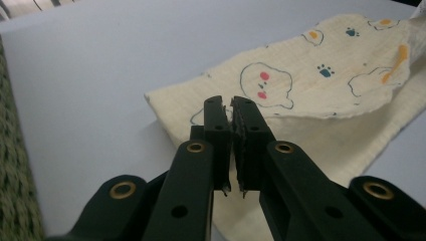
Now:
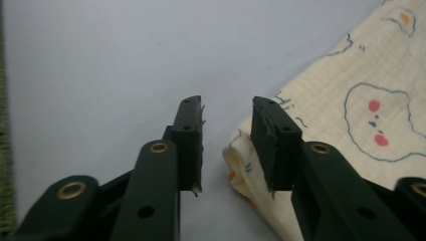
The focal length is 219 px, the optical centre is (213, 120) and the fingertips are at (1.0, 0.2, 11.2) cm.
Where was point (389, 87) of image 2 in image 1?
[279, 69]
